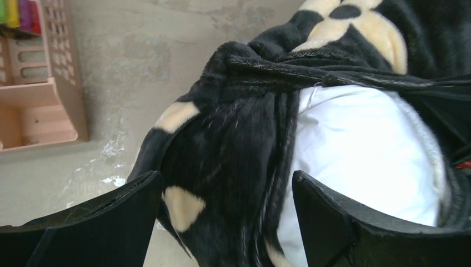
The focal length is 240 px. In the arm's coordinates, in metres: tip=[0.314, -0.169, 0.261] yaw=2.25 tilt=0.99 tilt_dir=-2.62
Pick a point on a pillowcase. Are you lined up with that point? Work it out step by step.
Pillowcase: pixel (233, 150)
Where the gripper would land, going straight down: (218, 175)
Gap right in the picture ≈ 0.011 m
Gap up in the picture ≈ 0.018 m
Picture right, in the arm's axes = (cos(yaw), sin(yaw)) = (cos(2.25), sin(2.25)) = (-0.628, 0.778)
Picture up, in the arm's axes = (-sin(yaw), cos(yaw)) = (-0.778, -0.628)
Move = gap right × picture right + gap up × picture up = 0.011 × (-0.628, 0.778) + 0.018 × (-0.778, -0.628) = (-0.021, -0.003) m
New position = tip + move = (0.314, -0.169) + (-0.021, -0.003) = (0.293, -0.172) m
Length of the move = √((-0.021)² + (-0.003)²) = 0.021 m
Lined up (within 0.02 m)? 0.021 ≥ 0.02, so no
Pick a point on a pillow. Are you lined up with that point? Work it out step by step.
Pillow: pixel (367, 150)
Where the gripper would land, going straight down: (218, 175)
Gap right in the picture ≈ 0.113 m
Gap up in the picture ≈ 0.019 m
Picture right, in the arm's axes = (cos(yaw), sin(yaw)) = (cos(2.25), sin(2.25)) = (-0.628, 0.778)
Picture up, in the arm's axes = (-sin(yaw), cos(yaw)) = (-0.778, -0.628)
Move = gap right × picture right + gap up × picture up = 0.113 × (-0.628, 0.778) + 0.019 × (-0.778, -0.628) = (-0.086, 0.076) m
New position = tip + move = (0.314, -0.169) + (-0.086, 0.076) = (0.228, -0.093) m
Length of the move = √((-0.086)² + 0.076²) = 0.115 m
Lined up (within 0.02 m)? 0.115 ≥ 0.02, so no
